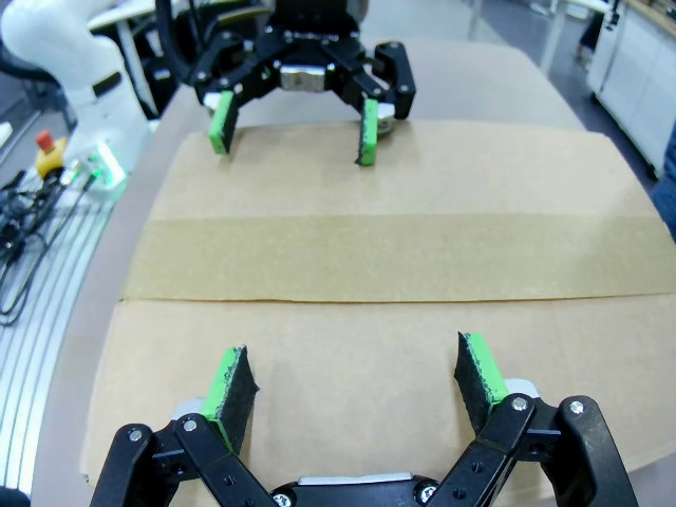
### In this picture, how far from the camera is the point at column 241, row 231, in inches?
Approximately 7.9 inches.

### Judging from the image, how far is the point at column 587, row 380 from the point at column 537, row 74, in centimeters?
Approximately 58.7 centimeters.

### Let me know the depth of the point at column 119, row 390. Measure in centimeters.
Approximately 13.7 centimeters.

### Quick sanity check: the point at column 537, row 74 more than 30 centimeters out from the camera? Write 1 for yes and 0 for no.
1

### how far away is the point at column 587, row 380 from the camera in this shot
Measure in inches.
Approximately 5.3 inches.

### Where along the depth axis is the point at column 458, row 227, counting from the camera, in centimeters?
Approximately 20.0 centimeters.

